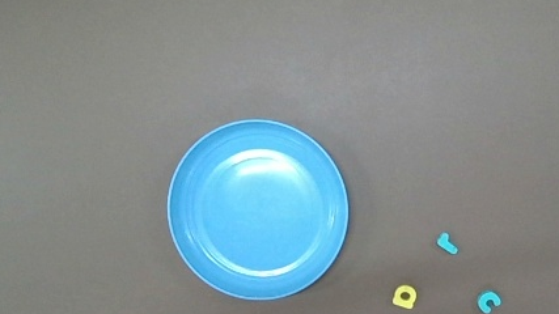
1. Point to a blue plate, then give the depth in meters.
258,208, 0.572 meters
